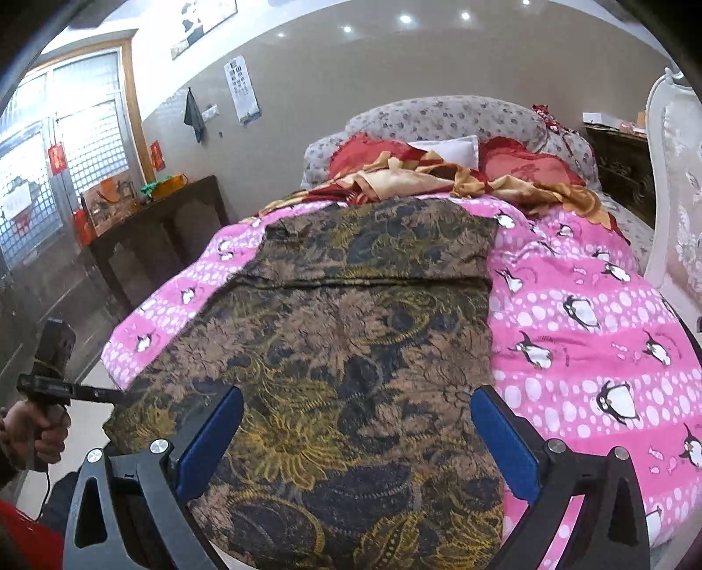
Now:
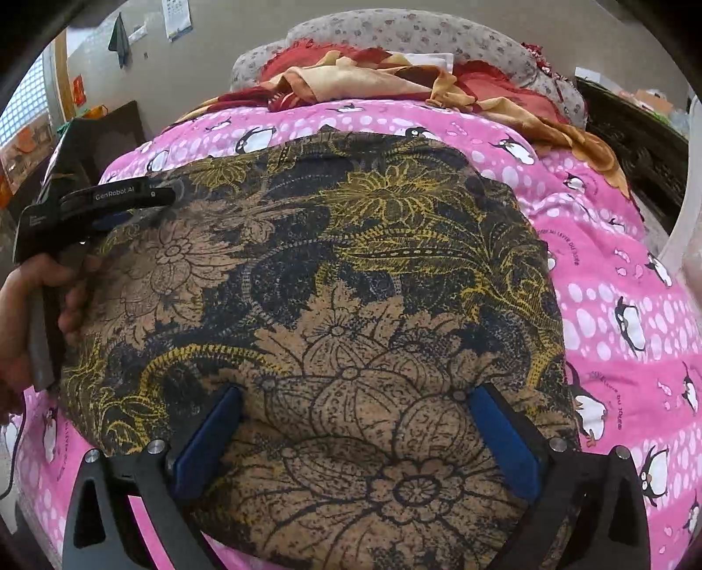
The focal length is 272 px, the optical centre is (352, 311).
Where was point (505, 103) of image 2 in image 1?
[510, 179]
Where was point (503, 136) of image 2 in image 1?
[497, 211]
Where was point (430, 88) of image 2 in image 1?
[453, 181]
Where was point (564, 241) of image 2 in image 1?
[530, 271]
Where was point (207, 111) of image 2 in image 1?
[301, 201]
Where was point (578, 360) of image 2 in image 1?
[530, 330]
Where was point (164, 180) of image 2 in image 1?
[284, 249]
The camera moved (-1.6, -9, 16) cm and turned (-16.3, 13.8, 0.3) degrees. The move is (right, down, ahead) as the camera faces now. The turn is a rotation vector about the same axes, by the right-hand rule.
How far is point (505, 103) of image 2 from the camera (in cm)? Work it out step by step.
Same point in image 1: (510, 179)
Lens distortion: too large to triangulate
Depth ≈ 30.4 cm
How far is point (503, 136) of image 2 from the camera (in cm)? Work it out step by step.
Same point in image 1: (497, 211)
Lens distortion: too large to triangulate
Depth ≈ 22.4 cm
